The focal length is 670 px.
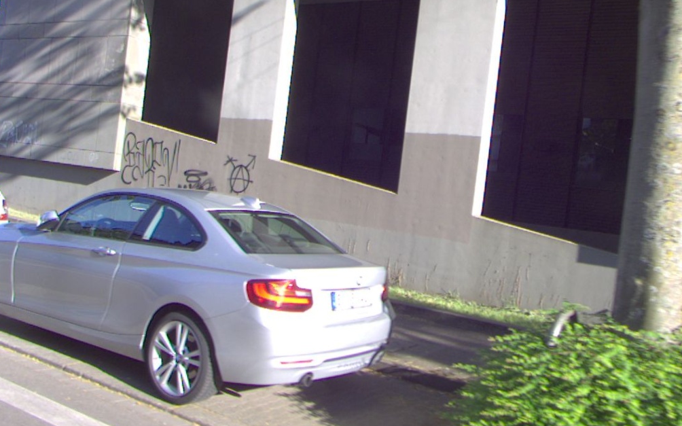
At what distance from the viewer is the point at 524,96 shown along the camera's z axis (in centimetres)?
1592

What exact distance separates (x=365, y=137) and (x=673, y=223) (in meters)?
19.2

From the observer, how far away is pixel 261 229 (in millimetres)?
6136

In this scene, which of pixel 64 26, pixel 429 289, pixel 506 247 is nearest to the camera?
pixel 506 247

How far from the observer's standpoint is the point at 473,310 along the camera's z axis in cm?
884

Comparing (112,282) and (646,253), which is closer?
(646,253)

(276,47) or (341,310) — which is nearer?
(341,310)

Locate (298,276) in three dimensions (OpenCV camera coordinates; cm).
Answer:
(-28, 41, 453)

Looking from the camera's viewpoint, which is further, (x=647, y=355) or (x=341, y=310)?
(x=341, y=310)

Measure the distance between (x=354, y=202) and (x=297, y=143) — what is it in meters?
9.62

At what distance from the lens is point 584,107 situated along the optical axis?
15.1 meters

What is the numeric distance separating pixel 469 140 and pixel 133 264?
5687 mm

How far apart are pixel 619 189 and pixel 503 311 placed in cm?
706

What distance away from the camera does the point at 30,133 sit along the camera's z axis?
609 inches

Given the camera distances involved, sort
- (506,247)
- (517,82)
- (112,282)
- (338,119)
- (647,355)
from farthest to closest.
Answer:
(338,119)
(517,82)
(506,247)
(112,282)
(647,355)

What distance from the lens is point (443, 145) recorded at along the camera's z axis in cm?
970

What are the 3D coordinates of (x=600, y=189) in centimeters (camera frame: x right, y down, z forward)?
(589, -51, 1478)

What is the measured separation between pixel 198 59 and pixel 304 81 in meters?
3.50

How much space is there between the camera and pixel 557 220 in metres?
15.3

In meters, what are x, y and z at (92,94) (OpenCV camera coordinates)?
(-5.09, -2.36, 14.24)

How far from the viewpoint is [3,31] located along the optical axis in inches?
640

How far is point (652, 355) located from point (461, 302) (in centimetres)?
553

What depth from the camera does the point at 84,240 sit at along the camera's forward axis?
5546mm
